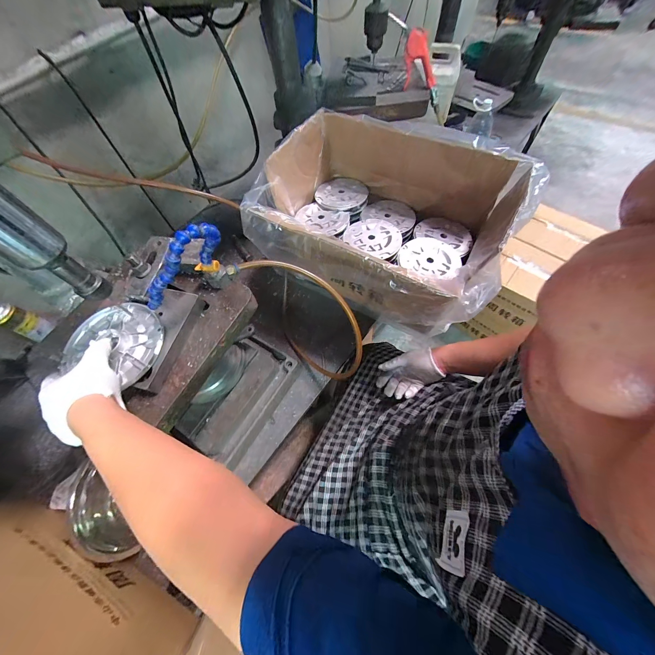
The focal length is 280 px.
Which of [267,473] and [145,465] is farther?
[267,473]

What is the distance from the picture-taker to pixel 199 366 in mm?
397

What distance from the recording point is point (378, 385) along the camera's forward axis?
62.9 cm

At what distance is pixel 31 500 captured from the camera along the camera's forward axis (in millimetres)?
579

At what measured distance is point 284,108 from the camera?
2.540 ft

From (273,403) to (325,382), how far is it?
0.449 ft

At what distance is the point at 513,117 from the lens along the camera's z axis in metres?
1.385

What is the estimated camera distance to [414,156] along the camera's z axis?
0.615 meters

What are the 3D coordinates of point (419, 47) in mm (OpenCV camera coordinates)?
(226, -689, 677)

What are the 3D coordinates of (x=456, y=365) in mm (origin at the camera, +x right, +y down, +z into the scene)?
(256, 76, 545)

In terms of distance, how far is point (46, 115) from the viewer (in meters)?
0.717

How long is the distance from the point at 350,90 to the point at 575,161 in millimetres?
1892

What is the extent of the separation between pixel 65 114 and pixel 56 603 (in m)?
1.077

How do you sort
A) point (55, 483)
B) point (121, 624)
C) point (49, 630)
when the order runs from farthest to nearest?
point (55, 483)
point (121, 624)
point (49, 630)

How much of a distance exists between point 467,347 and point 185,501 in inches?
19.70

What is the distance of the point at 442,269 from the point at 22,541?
91.3cm

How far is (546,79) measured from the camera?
1689 millimetres

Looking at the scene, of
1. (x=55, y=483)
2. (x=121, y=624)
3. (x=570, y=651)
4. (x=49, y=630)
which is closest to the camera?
(x=570, y=651)

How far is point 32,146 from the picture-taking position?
684mm

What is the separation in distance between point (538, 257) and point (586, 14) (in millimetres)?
981

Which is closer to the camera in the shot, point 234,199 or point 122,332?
point 122,332

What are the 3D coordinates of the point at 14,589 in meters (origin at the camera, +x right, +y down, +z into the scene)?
(-0.430, 0.360, 0.378)

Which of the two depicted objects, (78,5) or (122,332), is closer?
(122,332)
